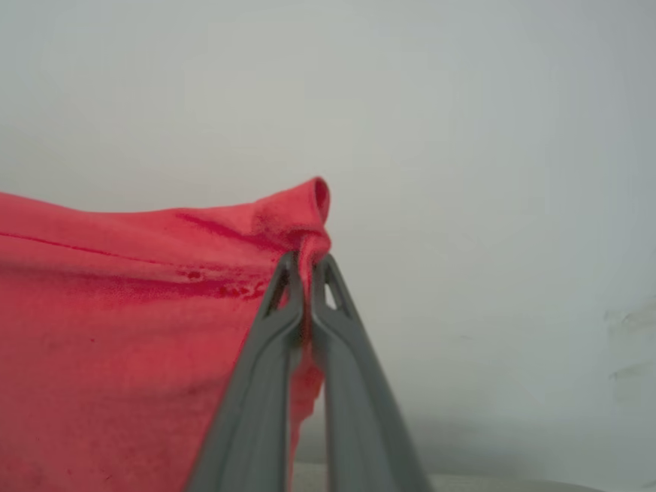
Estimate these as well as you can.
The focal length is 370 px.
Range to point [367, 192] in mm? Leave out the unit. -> 373
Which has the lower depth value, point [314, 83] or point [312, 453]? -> point [314, 83]
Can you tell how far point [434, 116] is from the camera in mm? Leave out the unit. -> 337
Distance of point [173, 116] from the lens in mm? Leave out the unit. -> 343
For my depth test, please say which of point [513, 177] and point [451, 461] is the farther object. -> point [451, 461]
